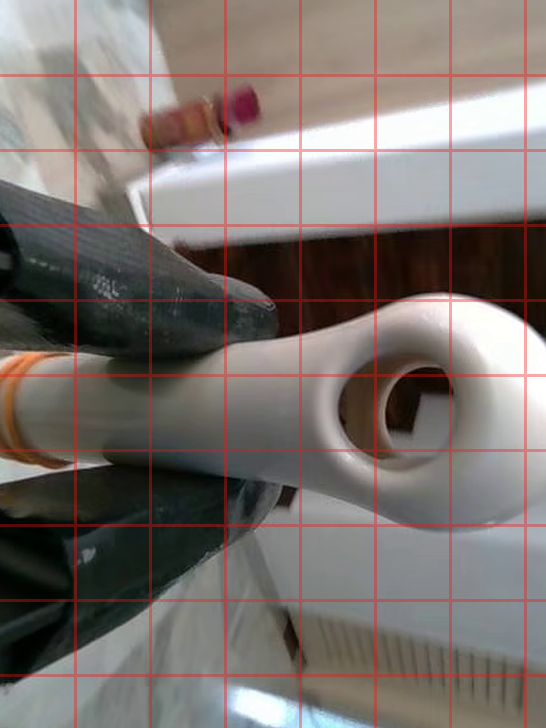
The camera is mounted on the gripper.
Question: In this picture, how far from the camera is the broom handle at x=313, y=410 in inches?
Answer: 2.5 inches.

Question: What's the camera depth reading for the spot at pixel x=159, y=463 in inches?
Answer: 3.2 inches from the camera.

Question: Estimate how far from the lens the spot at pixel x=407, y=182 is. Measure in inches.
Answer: Its depth is about 36.3 inches.

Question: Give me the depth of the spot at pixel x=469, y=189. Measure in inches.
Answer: I'd say 35.3 inches.

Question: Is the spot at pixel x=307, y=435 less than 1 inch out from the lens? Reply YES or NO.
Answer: NO

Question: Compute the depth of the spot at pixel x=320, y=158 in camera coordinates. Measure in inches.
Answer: 37.6 inches.

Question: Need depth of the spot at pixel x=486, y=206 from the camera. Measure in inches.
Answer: 35.5 inches from the camera.

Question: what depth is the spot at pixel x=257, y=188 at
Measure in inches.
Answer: About 40.5 inches.

